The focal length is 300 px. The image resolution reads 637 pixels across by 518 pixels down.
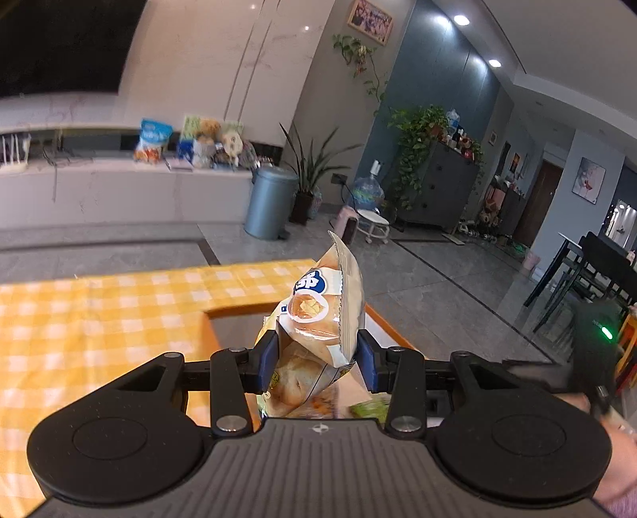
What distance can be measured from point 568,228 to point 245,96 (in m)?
3.866

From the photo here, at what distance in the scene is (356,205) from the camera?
2.390m

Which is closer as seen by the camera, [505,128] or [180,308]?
[180,308]

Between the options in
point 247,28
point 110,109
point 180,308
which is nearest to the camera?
point 180,308

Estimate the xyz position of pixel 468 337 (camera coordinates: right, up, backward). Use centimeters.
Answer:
(79.2, -37.8, -142.0)

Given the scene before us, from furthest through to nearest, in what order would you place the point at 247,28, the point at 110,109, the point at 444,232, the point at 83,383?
the point at 444,232, the point at 247,28, the point at 110,109, the point at 83,383

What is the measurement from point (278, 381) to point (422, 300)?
5.299 feet

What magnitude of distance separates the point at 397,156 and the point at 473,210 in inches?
84.03

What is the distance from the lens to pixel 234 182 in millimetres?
1632

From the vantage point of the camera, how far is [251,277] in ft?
1.850

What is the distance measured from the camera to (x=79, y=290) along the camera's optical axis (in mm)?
362

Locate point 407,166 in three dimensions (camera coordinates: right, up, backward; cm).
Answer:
(80.5, 92.2, -255.5)

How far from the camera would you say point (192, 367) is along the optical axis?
9.3cm

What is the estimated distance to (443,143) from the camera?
98.33 inches

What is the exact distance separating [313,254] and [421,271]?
83.3cm

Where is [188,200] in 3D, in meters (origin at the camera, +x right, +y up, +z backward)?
(-0.735, 0.368, -1.521)

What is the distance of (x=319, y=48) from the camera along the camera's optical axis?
1.673m

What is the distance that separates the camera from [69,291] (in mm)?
349

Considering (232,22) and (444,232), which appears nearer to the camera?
(232,22)

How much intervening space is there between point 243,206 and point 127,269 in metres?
0.847

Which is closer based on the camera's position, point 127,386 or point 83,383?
point 127,386

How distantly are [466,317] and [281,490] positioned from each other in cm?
183.0

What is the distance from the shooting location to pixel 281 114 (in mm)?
1817
